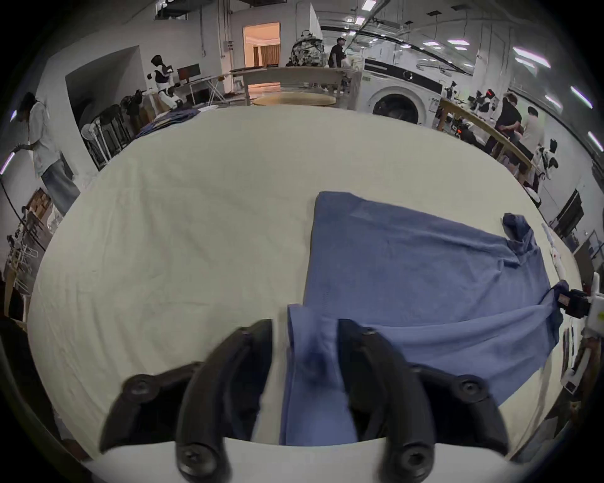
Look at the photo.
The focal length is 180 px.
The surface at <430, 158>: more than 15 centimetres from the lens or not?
yes
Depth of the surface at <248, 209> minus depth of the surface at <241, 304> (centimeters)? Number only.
6.6
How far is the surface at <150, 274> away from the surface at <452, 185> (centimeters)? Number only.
56.9
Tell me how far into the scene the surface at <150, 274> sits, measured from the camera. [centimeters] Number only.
16.3
